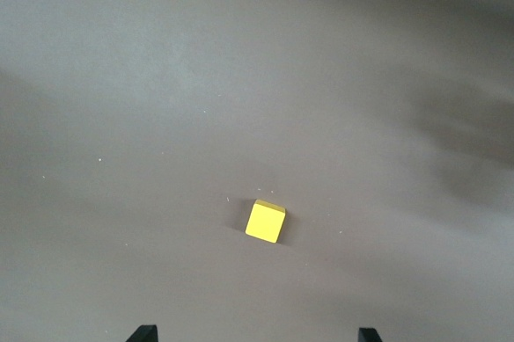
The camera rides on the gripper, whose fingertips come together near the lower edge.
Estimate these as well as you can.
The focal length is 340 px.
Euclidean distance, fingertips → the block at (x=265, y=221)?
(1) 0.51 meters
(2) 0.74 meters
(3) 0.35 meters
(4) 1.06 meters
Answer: (3)
